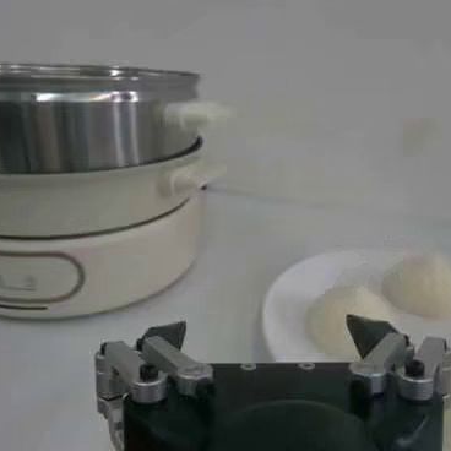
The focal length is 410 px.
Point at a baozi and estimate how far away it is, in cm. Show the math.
Location: (424, 286)
Edge pixels: (422, 255), (422, 316)
Apparent span = 316 - 255 = 61 px
Physical span ≈ 7.1 cm
Distance from the camera = focal length · physical span / apparent span = 410 · 7.1 / 61 = 47.7 cm
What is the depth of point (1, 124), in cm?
29.6
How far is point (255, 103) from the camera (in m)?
0.693
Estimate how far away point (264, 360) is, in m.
0.359
